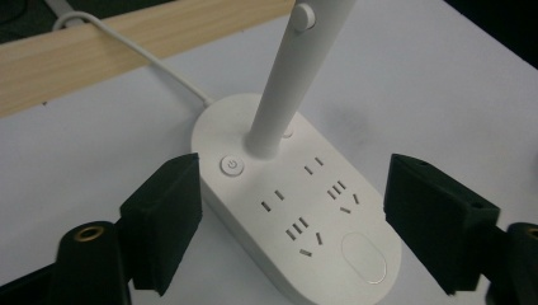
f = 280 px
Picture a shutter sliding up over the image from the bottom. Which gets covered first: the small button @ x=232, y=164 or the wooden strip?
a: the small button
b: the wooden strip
a
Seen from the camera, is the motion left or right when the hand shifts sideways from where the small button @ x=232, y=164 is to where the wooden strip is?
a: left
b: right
a
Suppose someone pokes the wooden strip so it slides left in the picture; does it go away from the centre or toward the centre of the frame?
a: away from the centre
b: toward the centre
a
